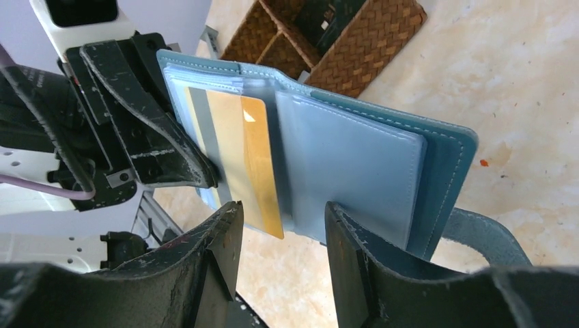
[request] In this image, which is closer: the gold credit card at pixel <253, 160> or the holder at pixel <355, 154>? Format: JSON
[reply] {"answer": "holder"}
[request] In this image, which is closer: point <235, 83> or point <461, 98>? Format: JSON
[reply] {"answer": "point <235, 83>"}
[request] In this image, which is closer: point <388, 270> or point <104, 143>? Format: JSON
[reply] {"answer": "point <388, 270>"}
